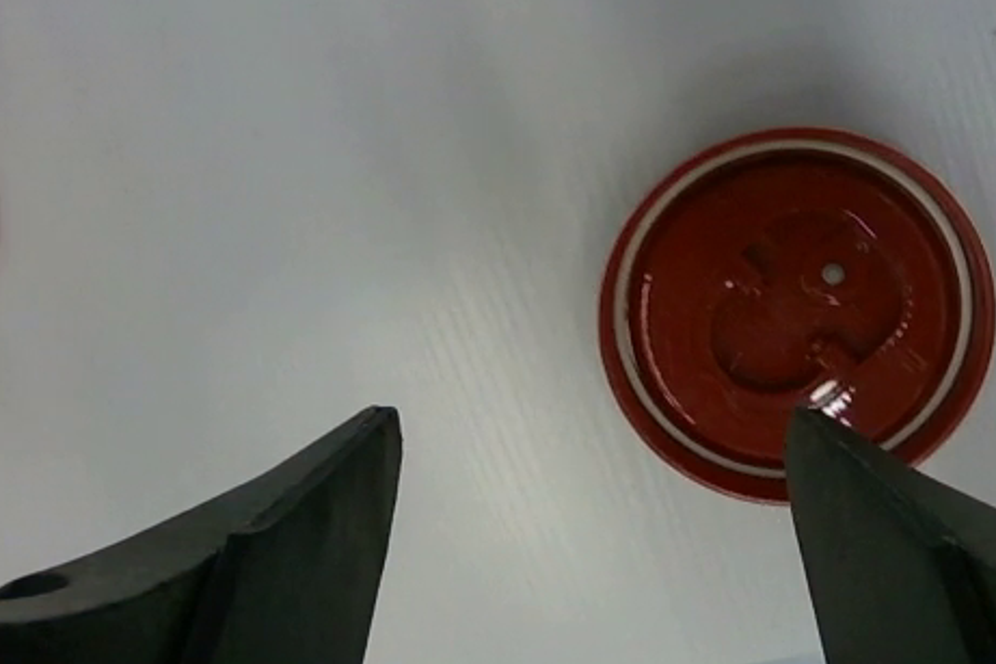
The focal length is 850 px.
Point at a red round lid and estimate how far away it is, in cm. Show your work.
Pixel: (800, 267)
Edge pixels: (605, 366), (983, 252)
Apparent size = √((983 − 605)² + (366 − 252)²) = 395 px
Physical size ≈ 11.9 cm
Depth = focal length × physical size / apparent size = 850 × 11.9 / 395 = 25.6 cm
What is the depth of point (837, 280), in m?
0.259
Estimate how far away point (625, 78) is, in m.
0.259
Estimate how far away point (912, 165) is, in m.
0.244
